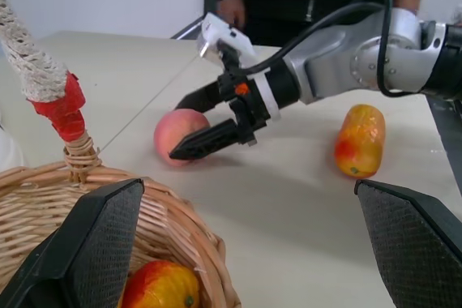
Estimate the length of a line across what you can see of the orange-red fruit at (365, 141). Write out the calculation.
Real size ≈ 4.7 cm
Opposite edges: (337, 137), (383, 144)
Size in the image = √((383 − 337)² + (144 − 137)²) = 47 px
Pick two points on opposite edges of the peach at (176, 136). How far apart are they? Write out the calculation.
Real size ≈ 6.0 cm
Opposite edges: (164, 159), (192, 109)
Size in the image = √((192 − 164)² + (159 − 109)²) = 57 px
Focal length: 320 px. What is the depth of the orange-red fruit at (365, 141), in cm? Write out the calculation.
Distance from the camera = focal length × real size ÷ size in the image = 320 × 4.7 ÷ 47 = 32.0 cm
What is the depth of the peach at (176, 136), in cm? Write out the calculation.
Distance from the camera = focal length × real size ÷ size in the image = 320 × 6.0 ÷ 57 = 33.7 cm
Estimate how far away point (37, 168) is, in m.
0.192
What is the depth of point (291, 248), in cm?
26.3
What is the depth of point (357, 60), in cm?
27.4
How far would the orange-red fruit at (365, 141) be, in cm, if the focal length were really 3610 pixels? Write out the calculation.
Distance from the camera = focal length × real size ÷ size in the image = 3610 × 4.7 ÷ 47 = 361.0 cm
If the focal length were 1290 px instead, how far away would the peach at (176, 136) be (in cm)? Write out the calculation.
Distance from the camera = focal length × real size ÷ size in the image = 1290 × 6.0 ÷ 57 = 135.8 cm
